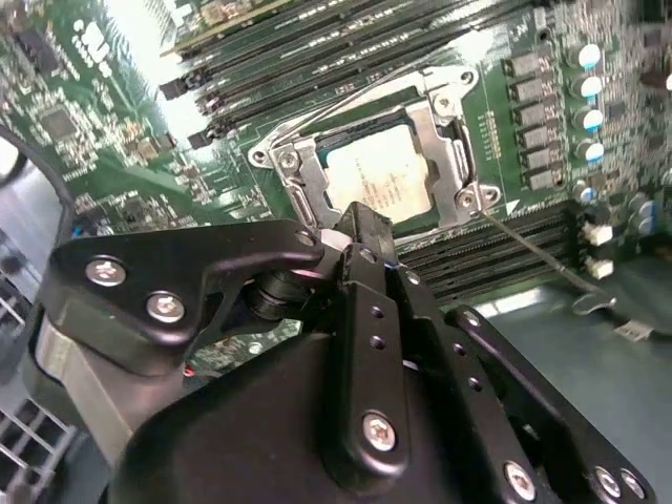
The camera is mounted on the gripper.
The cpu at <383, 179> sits 18.6cm from the camera.
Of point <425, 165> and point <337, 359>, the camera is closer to point <337, 359>.
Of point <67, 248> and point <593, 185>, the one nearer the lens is point <67, 248>.
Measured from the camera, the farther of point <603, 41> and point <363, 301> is point <603, 41>.
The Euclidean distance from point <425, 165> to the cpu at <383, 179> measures 1.9cm.
